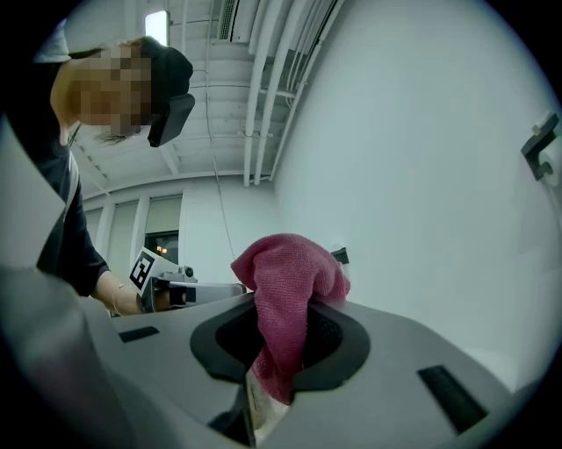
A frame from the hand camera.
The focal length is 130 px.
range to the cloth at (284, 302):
0.07 m.
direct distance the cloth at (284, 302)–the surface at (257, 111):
1.92 m.
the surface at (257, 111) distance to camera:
1.31 m.
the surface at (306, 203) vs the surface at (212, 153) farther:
The surface at (212, 153).
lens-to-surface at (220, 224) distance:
1.85 m.
